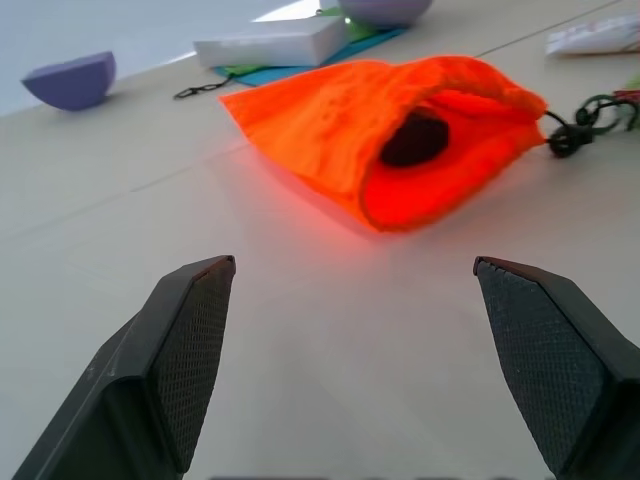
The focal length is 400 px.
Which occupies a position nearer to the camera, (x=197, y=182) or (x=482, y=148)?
(x=482, y=148)

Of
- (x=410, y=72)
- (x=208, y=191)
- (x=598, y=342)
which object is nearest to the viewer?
(x=598, y=342)

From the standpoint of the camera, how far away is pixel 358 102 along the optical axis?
0.631 ft

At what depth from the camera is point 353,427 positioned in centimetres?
11.6

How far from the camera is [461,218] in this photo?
7.45 inches

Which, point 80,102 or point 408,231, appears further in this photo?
point 80,102

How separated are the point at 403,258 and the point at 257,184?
121 mm

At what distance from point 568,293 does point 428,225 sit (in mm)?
119

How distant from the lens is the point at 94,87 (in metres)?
0.491

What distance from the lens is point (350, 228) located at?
0.201 meters

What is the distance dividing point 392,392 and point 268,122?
0.206m

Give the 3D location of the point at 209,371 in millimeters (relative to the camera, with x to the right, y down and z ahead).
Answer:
(-23, 27, 82)

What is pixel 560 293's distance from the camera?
73 mm

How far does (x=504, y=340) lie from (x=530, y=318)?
1.4 cm

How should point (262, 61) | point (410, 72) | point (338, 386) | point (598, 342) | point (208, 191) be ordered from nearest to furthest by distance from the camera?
1. point (598, 342)
2. point (338, 386)
3. point (410, 72)
4. point (208, 191)
5. point (262, 61)

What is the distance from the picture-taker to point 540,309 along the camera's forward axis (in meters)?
0.075

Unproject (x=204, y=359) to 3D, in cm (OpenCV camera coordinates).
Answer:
(-2.3, 2.3, 7.9)

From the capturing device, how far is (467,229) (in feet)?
0.597

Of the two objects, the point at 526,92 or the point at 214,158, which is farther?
the point at 214,158

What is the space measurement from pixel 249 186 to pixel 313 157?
7.6 centimetres

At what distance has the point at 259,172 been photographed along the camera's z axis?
270 mm

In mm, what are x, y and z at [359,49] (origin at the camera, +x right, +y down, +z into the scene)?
(46, -222, 452)

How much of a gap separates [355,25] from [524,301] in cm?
49.8
